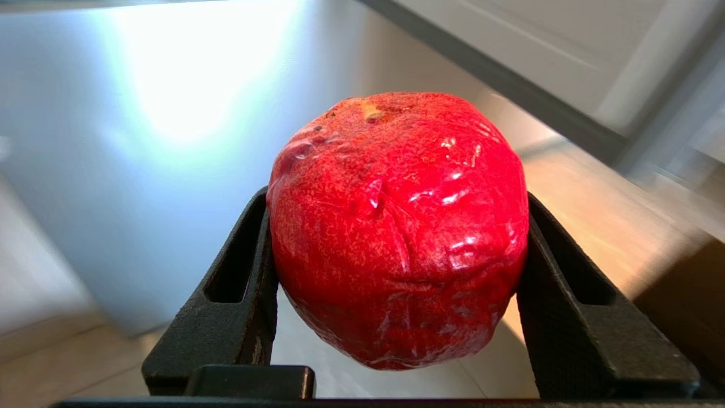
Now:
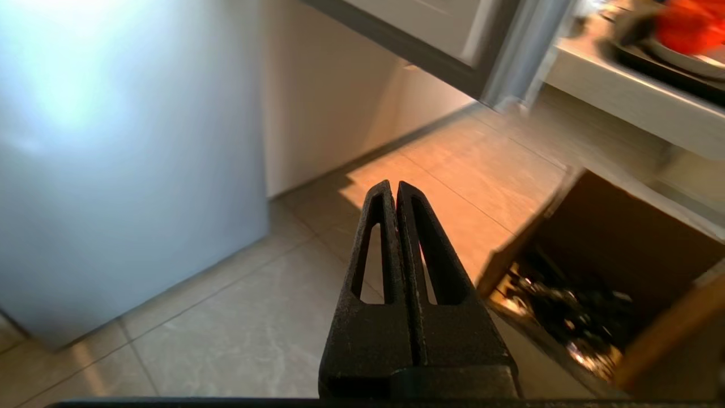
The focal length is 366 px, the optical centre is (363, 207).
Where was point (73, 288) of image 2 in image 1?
[150, 284]
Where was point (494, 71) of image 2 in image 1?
[643, 138]
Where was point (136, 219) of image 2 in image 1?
[213, 227]
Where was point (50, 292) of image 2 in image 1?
[130, 286]
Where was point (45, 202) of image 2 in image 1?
[137, 204]
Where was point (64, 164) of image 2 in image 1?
[157, 172]
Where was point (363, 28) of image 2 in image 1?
[474, 67]
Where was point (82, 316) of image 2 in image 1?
[154, 310]
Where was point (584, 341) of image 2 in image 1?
out of view
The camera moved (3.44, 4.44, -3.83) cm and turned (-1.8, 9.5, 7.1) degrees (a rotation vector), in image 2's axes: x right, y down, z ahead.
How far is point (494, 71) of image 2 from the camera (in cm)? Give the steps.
Match in image 1: (643, 138)
Lens distortion: small
With the camera's turn undone = (643, 138) rotated by (1.8, -9.5, -7.1) degrees = (549, 106)
Disparity in x = 549 - 494 = 55 px
Pixels from centre = 549 - 363 = 186 px
Depth = (focal length * move right - pixels from centre * move ahead) / disparity = (366 * 3.44 - 186 * (-3.83)) / 55 = (1259.04 - (-712.38)) / 55 = 1971.42 / 55 = 35.8 cm
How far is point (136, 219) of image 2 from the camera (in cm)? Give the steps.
Match in image 1: (213, 227)
Lens distortion: small
With the camera's turn undone = (213, 227) rotated by (1.8, -9.5, -7.1) degrees = (140, 241)
Disparity in y = 241 - 219 = 22 px
Pixels from centre = 241 - 207 = 34 px
Depth = (focal length * move down - pixels from centre * move ahead) / disparity = (366 * 4.44 - 34 * (-3.83)) / 22 = (1625.04 - (-130.22)) / 22 = 1755.26 / 22 = 79.8 cm
